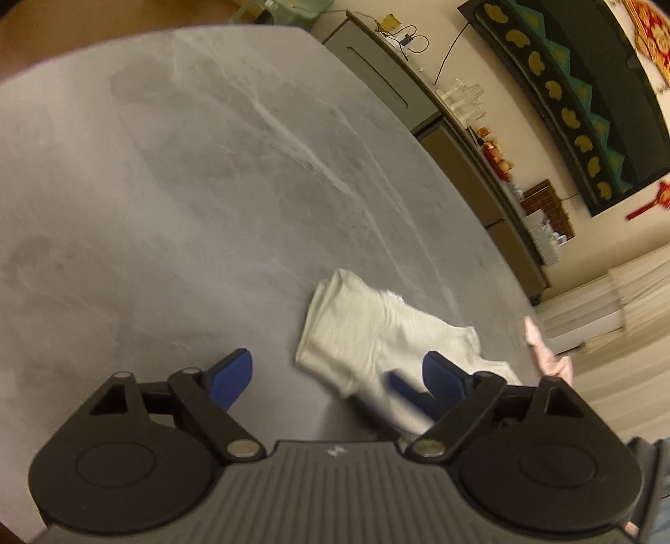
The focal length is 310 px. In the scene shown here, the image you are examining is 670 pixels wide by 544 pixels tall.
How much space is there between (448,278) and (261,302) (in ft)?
0.872

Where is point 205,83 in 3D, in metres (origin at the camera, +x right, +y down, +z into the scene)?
(-0.113, -0.173, 0.209)

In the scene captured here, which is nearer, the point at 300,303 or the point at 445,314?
the point at 300,303

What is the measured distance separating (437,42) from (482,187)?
2.637 feet

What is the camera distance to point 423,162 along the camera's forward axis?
492mm

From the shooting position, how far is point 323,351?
0.598 ft

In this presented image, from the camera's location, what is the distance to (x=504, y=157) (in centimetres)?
147.7

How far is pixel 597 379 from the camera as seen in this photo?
1434 millimetres

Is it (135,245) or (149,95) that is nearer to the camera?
(135,245)

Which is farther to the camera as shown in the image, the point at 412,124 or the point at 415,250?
the point at 412,124

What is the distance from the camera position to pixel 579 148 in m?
1.172

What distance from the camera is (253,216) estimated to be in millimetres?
199

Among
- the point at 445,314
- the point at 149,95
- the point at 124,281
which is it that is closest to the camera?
the point at 124,281

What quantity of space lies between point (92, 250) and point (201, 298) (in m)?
0.065

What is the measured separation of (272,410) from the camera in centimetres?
15.7

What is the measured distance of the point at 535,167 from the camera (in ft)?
4.726

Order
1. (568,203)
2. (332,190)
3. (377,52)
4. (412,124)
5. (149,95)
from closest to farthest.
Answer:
(149,95) < (332,190) < (377,52) < (412,124) < (568,203)

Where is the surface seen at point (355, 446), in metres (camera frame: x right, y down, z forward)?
(0.004, 0.034, 0.061)

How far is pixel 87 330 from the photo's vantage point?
4.19 inches

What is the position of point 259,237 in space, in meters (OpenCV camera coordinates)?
(-0.050, -0.031, 0.196)

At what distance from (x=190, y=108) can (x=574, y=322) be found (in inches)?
84.72

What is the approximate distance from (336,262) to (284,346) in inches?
3.40

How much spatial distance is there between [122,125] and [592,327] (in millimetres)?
2235
